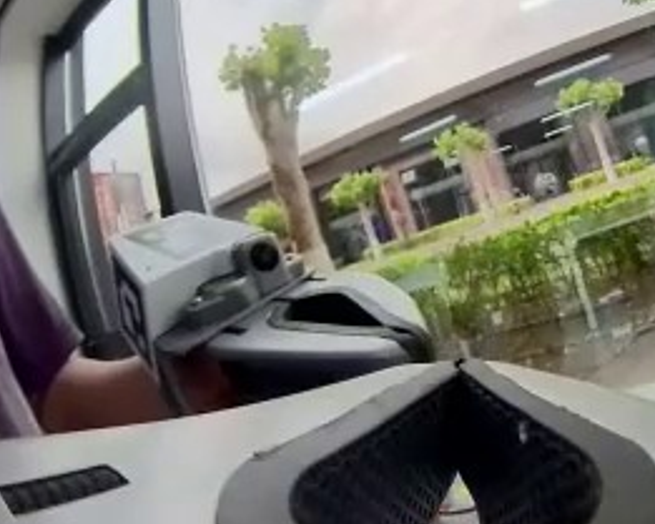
The camera is separated from the surface at (294,6) by 98.0 cm.
In the depth comparison of the surface at (362,194) and the surface at (297,369), the closer one is the surface at (297,369).
In this image, the depth of the surface at (608,314) is roughly 71.1 cm.
Of the two, the surface at (131,96) and the surface at (264,467), the one nearest the camera is the surface at (264,467).
The surface at (558,174) sits 70.8 cm from the camera.
A straight line from the surface at (362,194) to the surface at (608,314) would be 67.8 cm long.
